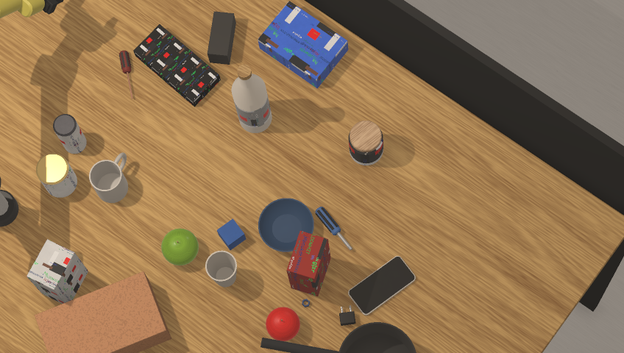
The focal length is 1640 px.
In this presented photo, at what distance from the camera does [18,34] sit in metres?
3.867

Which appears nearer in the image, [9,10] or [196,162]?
[9,10]

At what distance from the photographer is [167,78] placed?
3776 mm

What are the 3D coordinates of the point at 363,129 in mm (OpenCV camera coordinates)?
(114, -106, 3645)

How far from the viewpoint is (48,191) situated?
3725mm

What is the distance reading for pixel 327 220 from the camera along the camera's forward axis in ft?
12.044

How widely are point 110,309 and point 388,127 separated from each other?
0.758 m

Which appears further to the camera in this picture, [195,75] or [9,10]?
[195,75]

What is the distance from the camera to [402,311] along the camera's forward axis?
362.5cm

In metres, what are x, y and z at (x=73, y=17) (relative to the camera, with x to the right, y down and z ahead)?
(-0.563, -0.377, 3.873)

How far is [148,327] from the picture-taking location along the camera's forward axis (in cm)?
354.6

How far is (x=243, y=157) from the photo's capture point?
12.300ft

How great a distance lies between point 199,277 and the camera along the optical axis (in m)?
3.670

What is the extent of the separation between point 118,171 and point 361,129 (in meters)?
0.565

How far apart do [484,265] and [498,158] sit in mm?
254

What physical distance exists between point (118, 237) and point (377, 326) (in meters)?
0.629
